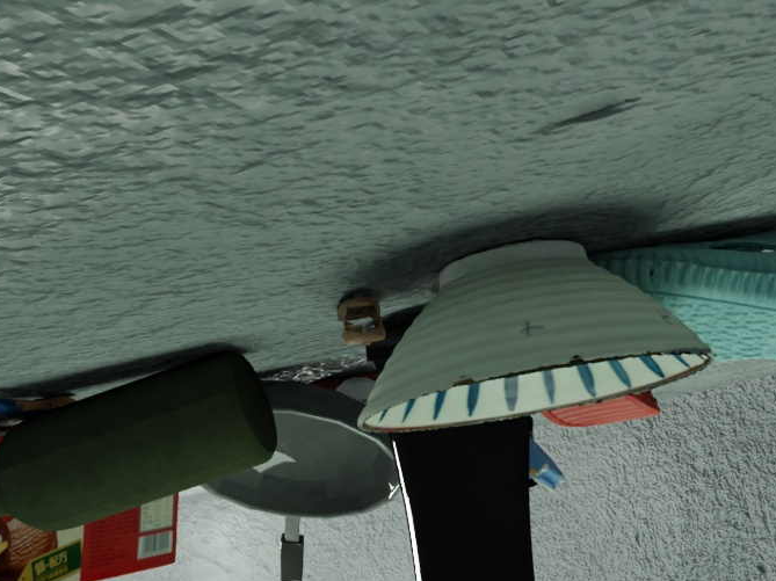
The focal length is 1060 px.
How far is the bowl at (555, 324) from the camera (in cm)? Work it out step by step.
Opposite edges: (359, 418), (710, 349)
Physical size ≈ 17.7 cm
Apparent size = √((710 - 359)² + (418 - 349)²) = 358 px
Distance from the camera = focal length · physical size / apparent size = 1060 · 17.7 / 358 = 52.4 cm
